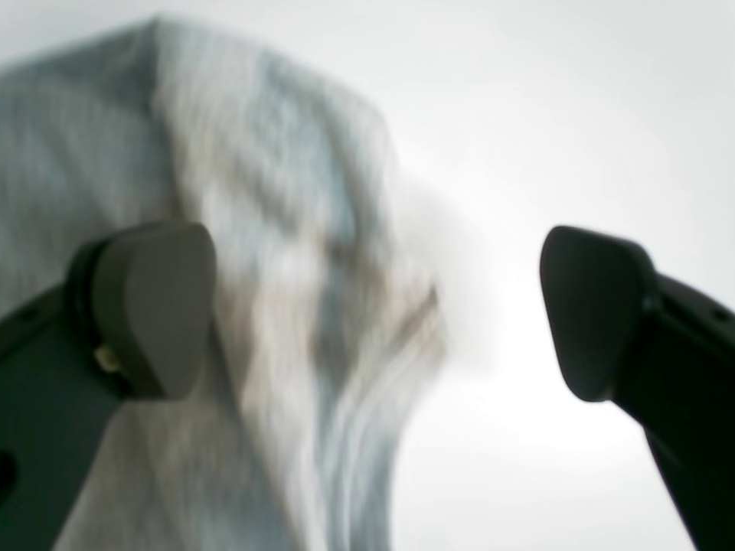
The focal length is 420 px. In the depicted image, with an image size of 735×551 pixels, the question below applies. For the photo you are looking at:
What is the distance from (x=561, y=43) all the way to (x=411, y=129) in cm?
7.5

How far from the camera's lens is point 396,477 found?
18.9 cm

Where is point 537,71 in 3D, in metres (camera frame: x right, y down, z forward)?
(0.076, -0.091, 0.185)

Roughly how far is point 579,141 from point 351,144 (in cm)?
10.1

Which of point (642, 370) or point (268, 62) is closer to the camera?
point (642, 370)

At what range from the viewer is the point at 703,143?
0.173m

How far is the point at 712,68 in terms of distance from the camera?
0.174m

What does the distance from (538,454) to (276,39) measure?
0.227 metres

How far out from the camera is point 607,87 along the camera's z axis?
18.0 centimetres

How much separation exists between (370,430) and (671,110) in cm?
19.1

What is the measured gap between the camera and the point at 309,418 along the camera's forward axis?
0.193 metres

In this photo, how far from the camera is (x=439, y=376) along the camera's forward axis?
0.187 m

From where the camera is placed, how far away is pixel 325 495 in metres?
0.192

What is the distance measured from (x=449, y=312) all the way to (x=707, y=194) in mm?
118

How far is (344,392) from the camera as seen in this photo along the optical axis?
0.636 ft

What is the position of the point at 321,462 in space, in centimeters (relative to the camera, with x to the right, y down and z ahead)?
(-2.1, 8.6, 19.2)

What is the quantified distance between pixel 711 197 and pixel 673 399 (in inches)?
6.18

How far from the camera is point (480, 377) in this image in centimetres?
18.5

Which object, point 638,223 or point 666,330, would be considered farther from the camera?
point 638,223

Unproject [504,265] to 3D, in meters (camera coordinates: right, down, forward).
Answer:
(0.061, -0.005, 0.184)
